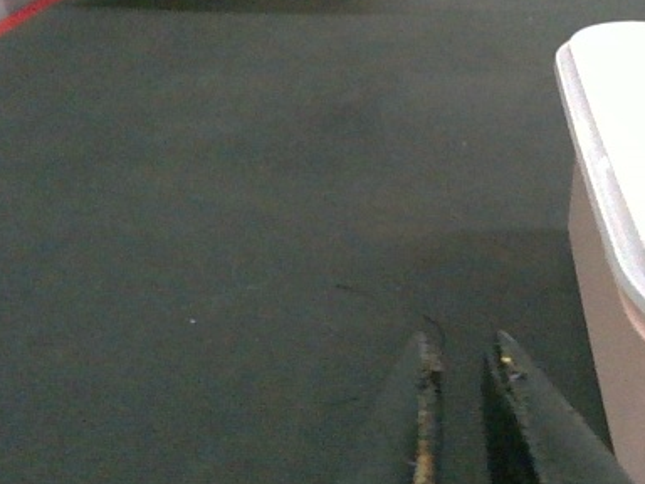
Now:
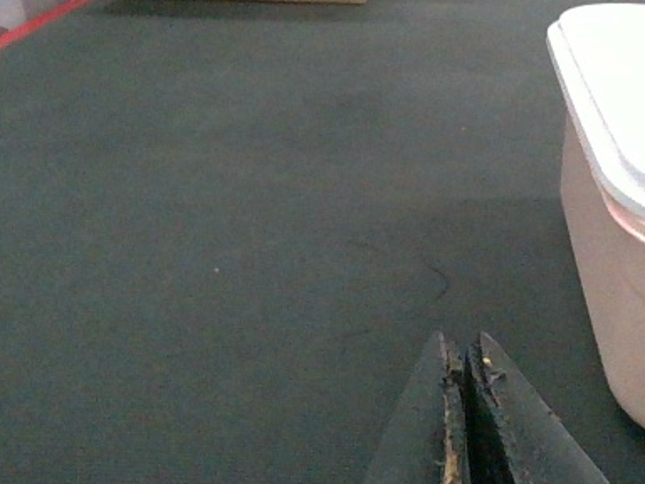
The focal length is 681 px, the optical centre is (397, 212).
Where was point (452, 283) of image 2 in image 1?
[449, 336]
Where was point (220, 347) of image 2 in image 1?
[194, 419]
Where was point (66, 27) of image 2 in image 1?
[48, 23]
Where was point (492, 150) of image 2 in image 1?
[496, 169]
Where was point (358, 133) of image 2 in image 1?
[352, 149]
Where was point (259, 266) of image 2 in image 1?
[240, 316]
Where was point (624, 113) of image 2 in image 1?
[643, 182]
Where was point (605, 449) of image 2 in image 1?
out of view
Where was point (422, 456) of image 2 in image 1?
on the gripper
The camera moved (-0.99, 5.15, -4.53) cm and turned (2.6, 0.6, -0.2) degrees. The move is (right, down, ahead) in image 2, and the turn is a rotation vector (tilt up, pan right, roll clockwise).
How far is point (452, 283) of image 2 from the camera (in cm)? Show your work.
Match in image 1: (449, 336)
Lens distortion: small
Without the rotation = (449, 336) rotated by (-2.6, -0.6, 0.2) degrees = (442, 368)
Shift in y = 368 - 283 = 85 px
Pixels from centre = 368 - 212 = 156 px
Depth = (focal length * move down - pixels from centre * move ahead) / shift = (681 * 5.15 - 156 * (-4.53)) / 85 = (3507.15 - (-706.68)) / 85 = 4213.83 / 85 = 49.6 cm
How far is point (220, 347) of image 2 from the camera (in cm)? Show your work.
Match in image 1: (194, 419)
Lens distortion: small
Without the rotation = (194, 419) rotated by (-2.6, -0.6, 0.2) degrees = (182, 453)
Shift in y = 453 - 347 = 106 px
Pixels from centre = 453 - 212 = 241 px
Depth = (focal length * move down - pixels from centre * move ahead) / shift = (681 * 5.15 - 241 * (-4.53)) / 106 = (3507.15 - (-1091.73)) / 106 = 4598.88 / 106 = 43.4 cm
